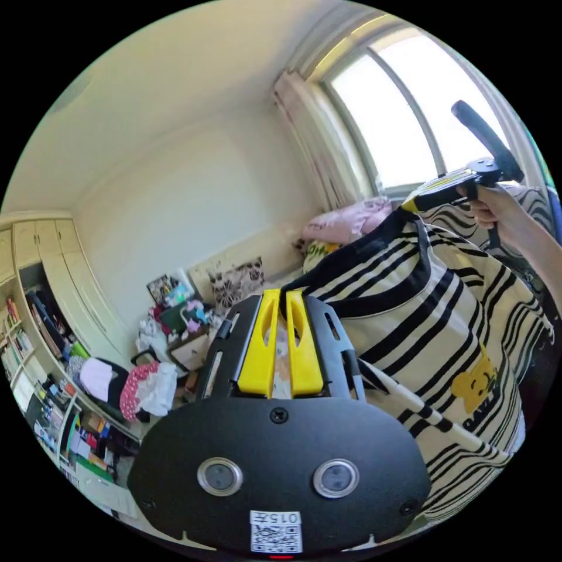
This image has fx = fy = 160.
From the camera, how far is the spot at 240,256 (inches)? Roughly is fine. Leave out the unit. 84
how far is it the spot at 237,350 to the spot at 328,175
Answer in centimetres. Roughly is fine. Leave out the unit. 222
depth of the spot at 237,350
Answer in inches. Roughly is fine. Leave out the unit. 3
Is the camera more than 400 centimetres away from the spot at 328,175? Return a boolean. false
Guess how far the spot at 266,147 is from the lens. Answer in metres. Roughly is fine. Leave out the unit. 1.78
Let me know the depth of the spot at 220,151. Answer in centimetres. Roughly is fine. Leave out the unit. 165
